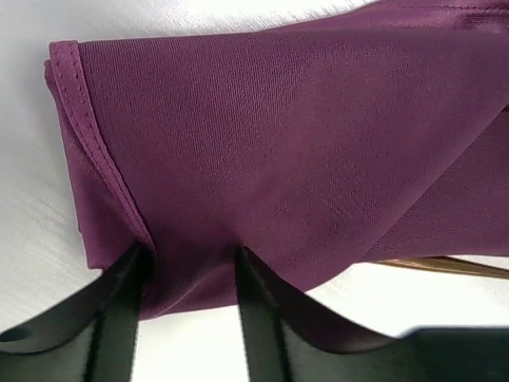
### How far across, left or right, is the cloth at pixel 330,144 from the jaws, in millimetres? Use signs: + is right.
+50

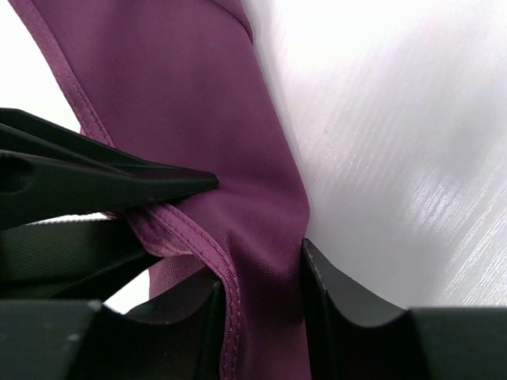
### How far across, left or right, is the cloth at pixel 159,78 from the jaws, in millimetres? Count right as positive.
-48

